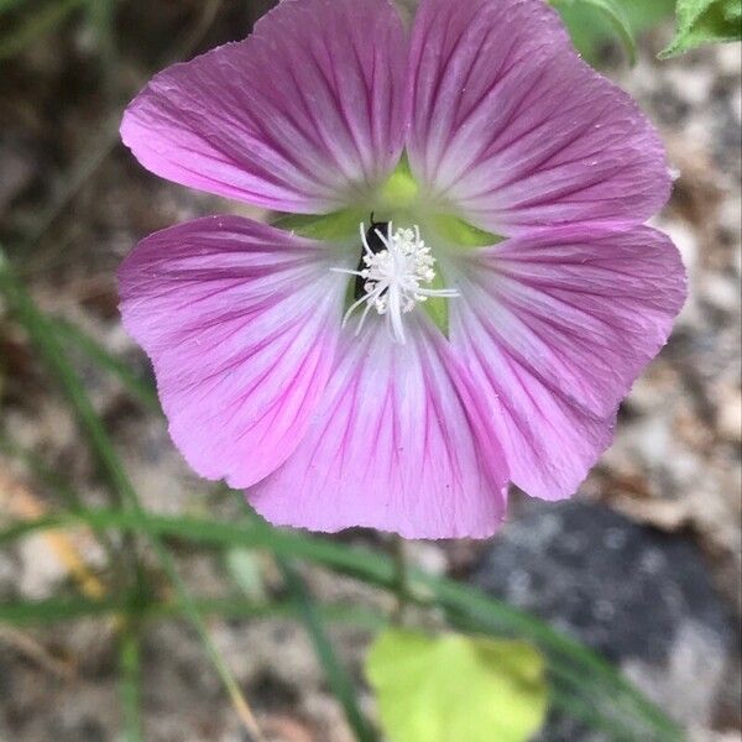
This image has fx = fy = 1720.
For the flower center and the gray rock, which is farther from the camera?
The gray rock
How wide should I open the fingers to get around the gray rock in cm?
3.3cm
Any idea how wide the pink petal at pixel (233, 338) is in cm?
2.3cm
